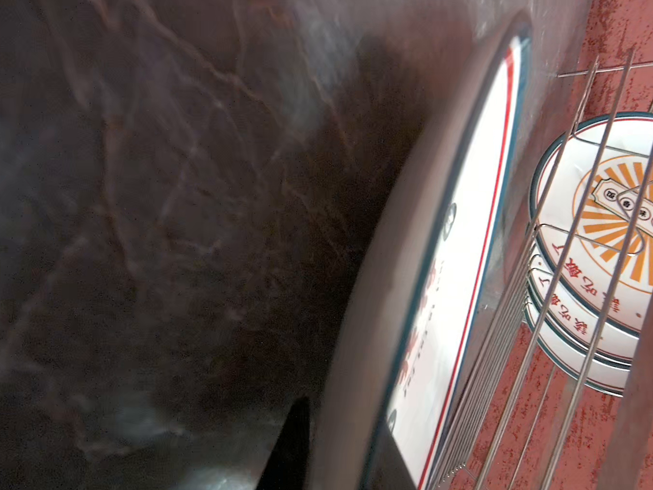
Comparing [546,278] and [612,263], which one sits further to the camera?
[546,278]

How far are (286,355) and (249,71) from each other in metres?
0.072

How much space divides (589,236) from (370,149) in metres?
0.250

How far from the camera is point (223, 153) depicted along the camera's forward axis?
0.063 m

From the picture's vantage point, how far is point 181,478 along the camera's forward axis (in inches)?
3.20

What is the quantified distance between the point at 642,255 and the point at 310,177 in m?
0.299

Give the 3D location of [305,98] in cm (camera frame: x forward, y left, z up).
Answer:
(7.4, 0.5, 3.2)

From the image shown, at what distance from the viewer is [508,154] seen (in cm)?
18.9

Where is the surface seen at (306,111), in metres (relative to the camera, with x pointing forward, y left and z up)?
(0.075, 0.005, 0.029)

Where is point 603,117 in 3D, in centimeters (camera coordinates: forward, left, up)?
(26.8, -23.8, 10.2)

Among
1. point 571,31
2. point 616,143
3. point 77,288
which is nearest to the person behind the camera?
point 77,288

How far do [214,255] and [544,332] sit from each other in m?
0.441

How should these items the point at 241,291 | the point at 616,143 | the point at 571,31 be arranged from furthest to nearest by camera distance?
1. the point at 571,31
2. the point at 616,143
3. the point at 241,291

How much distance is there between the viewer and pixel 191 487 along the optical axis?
0.085m

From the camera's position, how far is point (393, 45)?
0.093 meters

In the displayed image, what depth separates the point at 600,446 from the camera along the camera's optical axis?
2.180ft

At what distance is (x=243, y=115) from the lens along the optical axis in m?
0.064

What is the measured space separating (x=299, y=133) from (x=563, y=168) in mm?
282

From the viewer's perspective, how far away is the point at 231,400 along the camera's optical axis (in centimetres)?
8.6

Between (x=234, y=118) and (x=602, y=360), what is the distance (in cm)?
40.5

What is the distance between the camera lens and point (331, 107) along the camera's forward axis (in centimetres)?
8.1

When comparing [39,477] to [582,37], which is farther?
[582,37]
